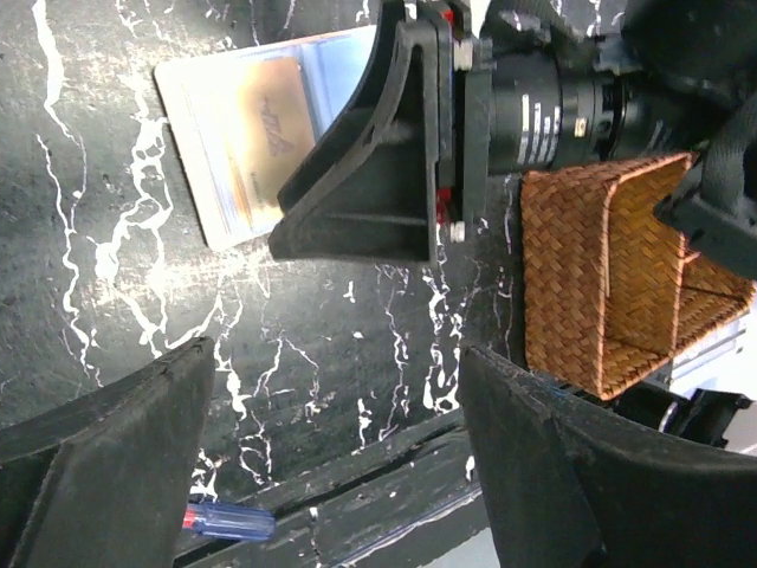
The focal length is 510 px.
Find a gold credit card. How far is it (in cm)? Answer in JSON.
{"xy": [265, 117], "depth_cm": 29.9}
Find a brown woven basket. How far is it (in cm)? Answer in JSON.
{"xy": [628, 296], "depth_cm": 48.7}
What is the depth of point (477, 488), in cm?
49.3
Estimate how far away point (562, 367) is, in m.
0.447
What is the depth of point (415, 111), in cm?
19.3
